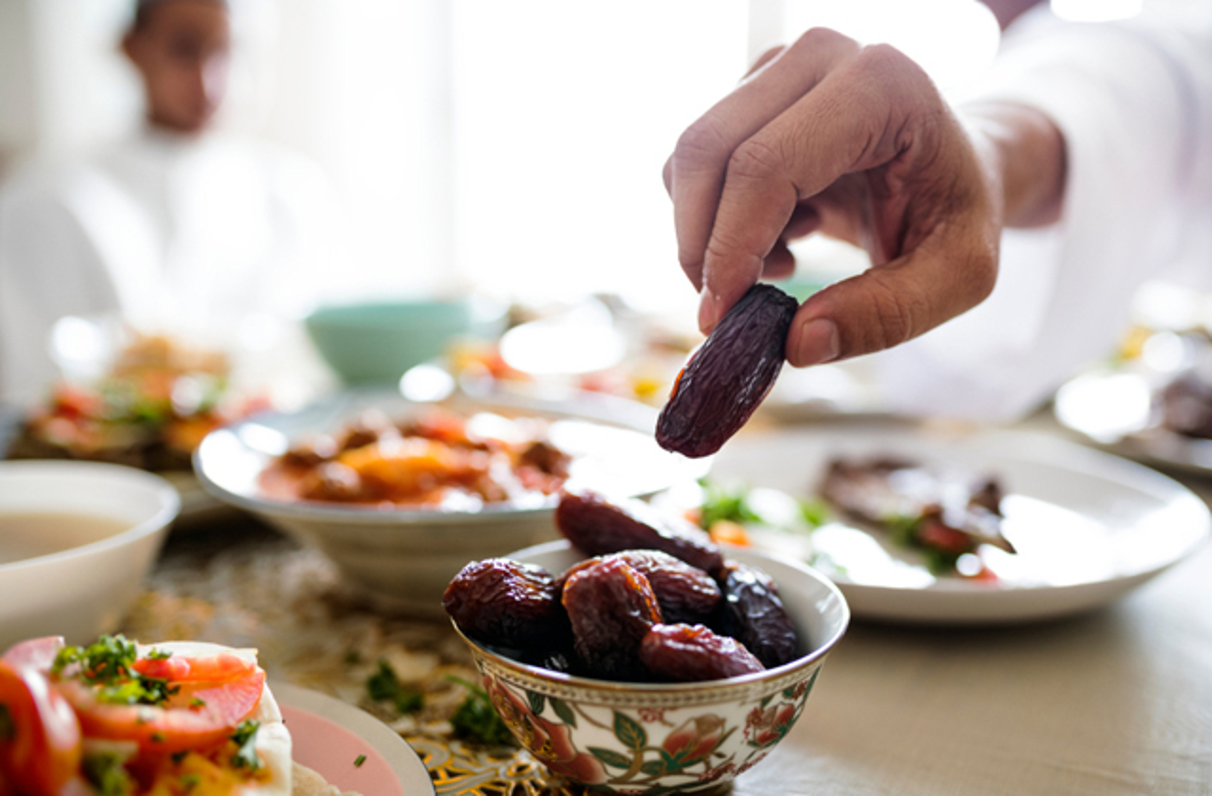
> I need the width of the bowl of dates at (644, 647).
117 mm.
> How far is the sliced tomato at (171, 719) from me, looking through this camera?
328 mm.
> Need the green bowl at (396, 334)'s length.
145 mm.
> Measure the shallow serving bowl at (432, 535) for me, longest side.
226 mm.
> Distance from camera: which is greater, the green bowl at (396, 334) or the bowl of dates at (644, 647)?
The green bowl.
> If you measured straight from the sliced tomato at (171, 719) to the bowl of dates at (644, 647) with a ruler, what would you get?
141 mm.
